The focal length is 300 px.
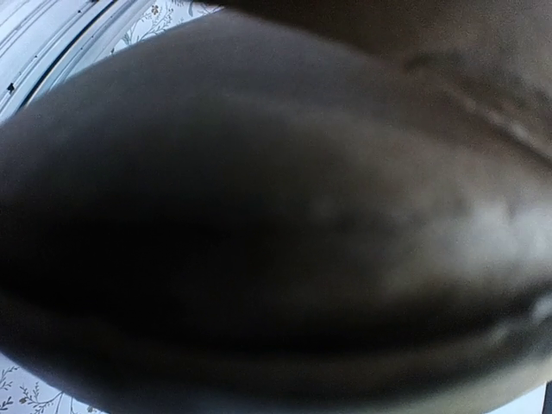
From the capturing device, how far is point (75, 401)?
0.21 metres

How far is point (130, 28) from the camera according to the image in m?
0.26

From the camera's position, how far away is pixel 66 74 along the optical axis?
7.78 inches

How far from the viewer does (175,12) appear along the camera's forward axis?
1.074 feet

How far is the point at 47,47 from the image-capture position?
0.17m

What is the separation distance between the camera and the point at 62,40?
0.598 ft

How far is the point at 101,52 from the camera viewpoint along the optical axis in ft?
0.76

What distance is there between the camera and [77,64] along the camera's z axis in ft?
0.68

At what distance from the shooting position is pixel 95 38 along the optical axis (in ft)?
0.71
